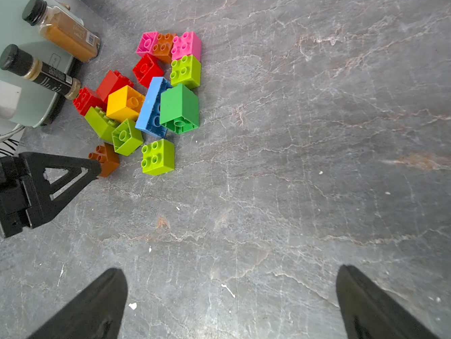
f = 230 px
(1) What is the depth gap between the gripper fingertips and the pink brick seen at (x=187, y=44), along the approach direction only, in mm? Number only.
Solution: 241
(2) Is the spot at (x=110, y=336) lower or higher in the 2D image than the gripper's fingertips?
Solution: lower
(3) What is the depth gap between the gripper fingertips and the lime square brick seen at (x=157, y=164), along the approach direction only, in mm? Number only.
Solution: 155
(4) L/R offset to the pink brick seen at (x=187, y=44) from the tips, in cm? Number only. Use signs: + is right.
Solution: -5.7
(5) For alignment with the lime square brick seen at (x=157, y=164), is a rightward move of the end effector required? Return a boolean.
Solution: false
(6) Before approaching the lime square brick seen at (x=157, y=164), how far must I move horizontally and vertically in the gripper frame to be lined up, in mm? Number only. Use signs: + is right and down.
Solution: (-83, 39)
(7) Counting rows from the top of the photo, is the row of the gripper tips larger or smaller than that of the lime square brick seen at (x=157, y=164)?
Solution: larger
